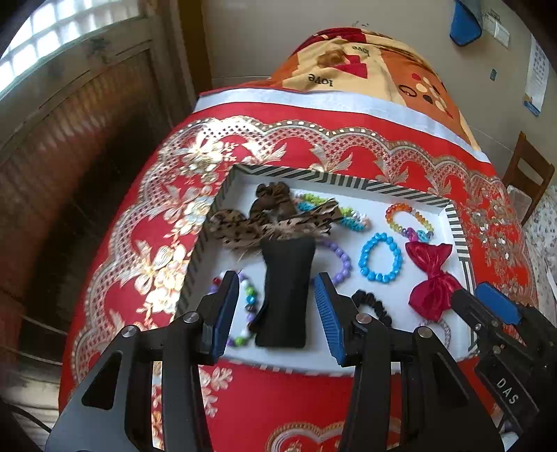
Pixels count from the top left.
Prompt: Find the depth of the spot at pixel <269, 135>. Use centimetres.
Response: About 33.2 centimetres.

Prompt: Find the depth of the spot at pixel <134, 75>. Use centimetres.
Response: About 32.4 centimetres.

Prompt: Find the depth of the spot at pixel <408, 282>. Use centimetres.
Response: About 21.5 centimetres.

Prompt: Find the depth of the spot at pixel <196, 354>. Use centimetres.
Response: About 6.3 centimetres.

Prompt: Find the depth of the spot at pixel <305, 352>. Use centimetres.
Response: About 18.0 centimetres.

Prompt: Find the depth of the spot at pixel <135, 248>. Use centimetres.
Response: About 24.5 centimetres.

